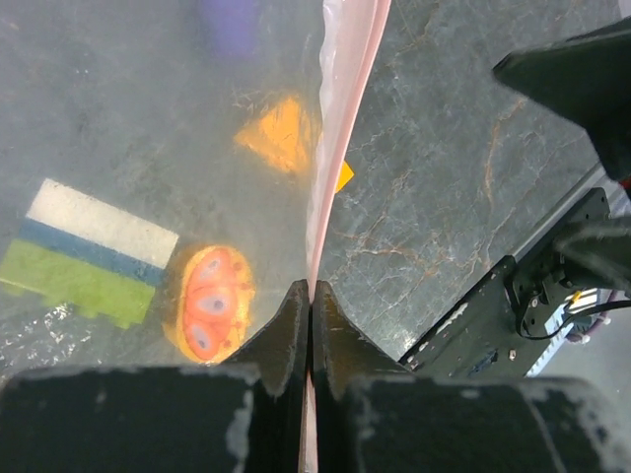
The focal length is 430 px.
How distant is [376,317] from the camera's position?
0.323 meters

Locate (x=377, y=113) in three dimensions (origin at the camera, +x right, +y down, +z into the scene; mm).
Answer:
(46, -92, 321)

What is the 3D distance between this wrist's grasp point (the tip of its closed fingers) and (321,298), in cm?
2.5

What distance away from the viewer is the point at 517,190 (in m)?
0.413

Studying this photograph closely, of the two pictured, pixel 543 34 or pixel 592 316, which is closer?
pixel 543 34

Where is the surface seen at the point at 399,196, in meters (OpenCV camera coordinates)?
(0.066, -0.031, 0.334)

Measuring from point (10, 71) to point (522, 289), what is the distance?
0.421 m

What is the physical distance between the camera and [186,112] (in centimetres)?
24.8

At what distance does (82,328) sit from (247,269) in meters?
0.091

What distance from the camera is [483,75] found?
1.262ft

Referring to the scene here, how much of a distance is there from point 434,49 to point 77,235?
30.3cm

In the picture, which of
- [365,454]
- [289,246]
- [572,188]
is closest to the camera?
[365,454]

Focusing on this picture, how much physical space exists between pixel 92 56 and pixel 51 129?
0.044 metres

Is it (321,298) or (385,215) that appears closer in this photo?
(321,298)

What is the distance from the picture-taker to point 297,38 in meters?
0.285

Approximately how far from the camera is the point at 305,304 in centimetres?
11.9

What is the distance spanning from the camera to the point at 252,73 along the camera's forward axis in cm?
26.9

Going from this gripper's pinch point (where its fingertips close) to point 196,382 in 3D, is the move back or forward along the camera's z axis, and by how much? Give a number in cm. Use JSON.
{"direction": "back", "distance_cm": 11.6}

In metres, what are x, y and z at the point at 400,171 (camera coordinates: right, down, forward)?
(0.067, -0.051, 0.334)

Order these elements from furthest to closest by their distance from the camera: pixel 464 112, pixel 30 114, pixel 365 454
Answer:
pixel 464 112, pixel 30 114, pixel 365 454

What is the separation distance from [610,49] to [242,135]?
0.636ft

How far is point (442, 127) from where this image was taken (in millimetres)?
357

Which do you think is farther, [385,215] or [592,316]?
[592,316]

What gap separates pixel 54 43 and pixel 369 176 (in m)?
0.207

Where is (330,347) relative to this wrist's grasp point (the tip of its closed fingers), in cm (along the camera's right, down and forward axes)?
(0.5, 0.4, -6.1)

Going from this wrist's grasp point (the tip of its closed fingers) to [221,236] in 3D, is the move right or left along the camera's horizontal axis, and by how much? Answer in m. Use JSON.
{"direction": "left", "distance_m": 0.056}

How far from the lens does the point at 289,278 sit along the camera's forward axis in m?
0.284
